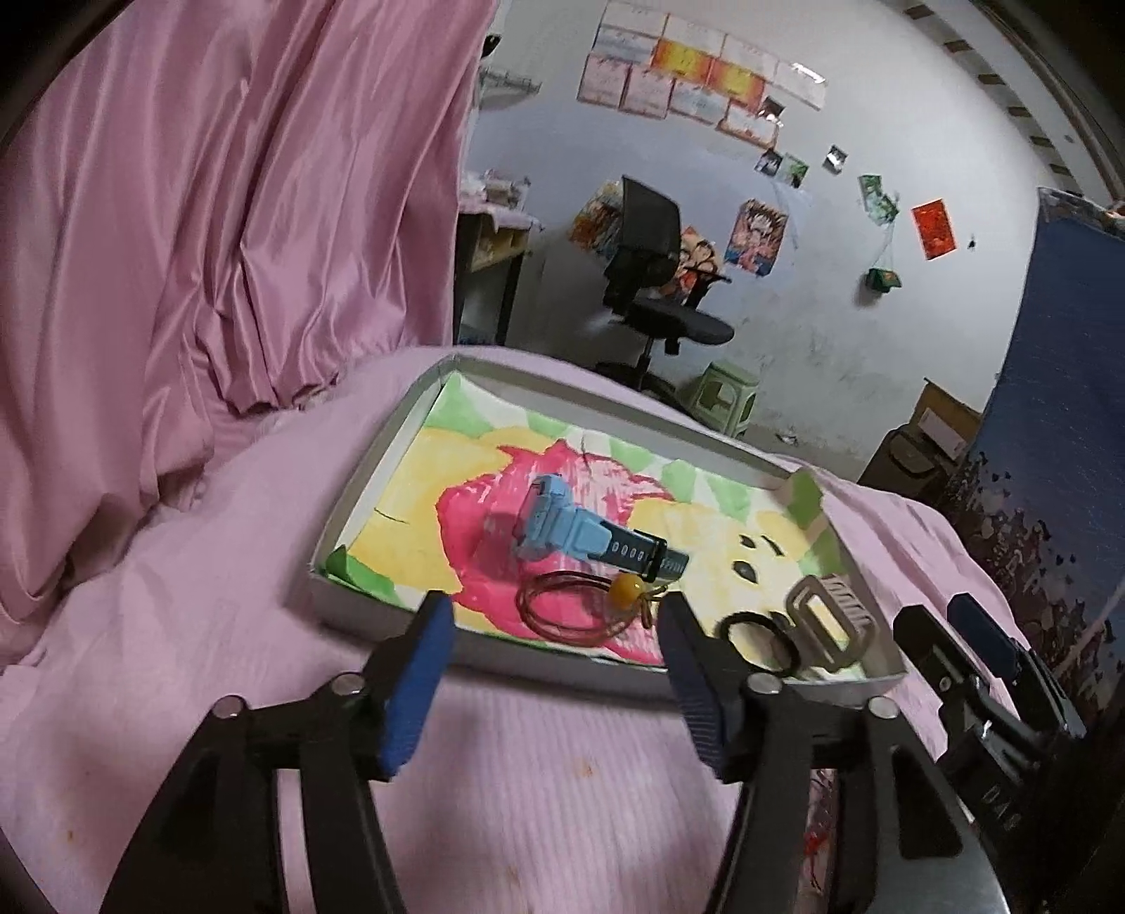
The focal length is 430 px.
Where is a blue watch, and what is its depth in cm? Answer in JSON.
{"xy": [553, 525], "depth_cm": 19.4}
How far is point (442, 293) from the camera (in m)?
0.795
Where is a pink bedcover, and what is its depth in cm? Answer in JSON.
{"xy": [201, 614], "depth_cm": 13.4}
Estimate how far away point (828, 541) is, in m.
0.322
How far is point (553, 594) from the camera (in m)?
0.215
